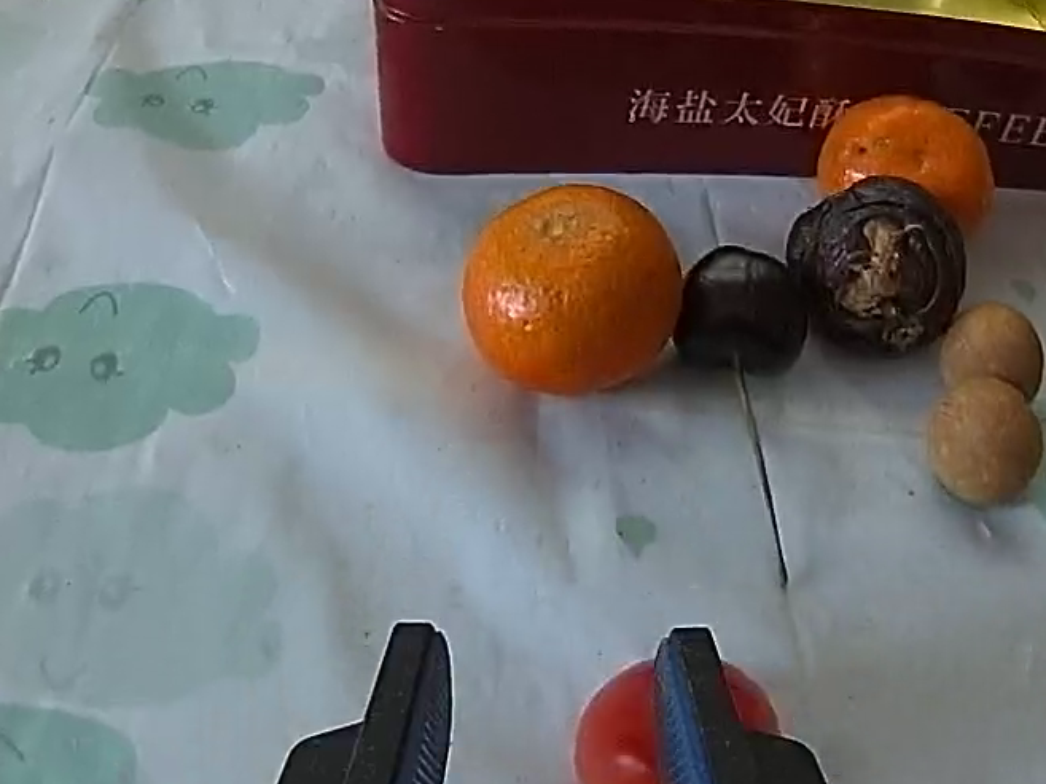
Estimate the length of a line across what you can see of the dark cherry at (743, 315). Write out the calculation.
Real size ≈ 2.5 cm
Edge pixels: (735, 372), (753, 250)
Apparent size = √((753 − 735)² + (372 − 250)²) = 123 px
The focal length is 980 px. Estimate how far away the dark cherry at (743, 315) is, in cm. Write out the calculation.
Distance from the camera = focal length × real size / apparent size = 980 × 2.5 / 123 = 19.9 cm
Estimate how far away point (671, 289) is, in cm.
18.4
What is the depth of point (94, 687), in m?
0.152
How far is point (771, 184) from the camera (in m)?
0.242
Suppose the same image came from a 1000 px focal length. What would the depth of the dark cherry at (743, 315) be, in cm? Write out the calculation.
Distance from the camera = focal length × real size / apparent size = 1000 × 2.5 / 123 = 20.3 cm
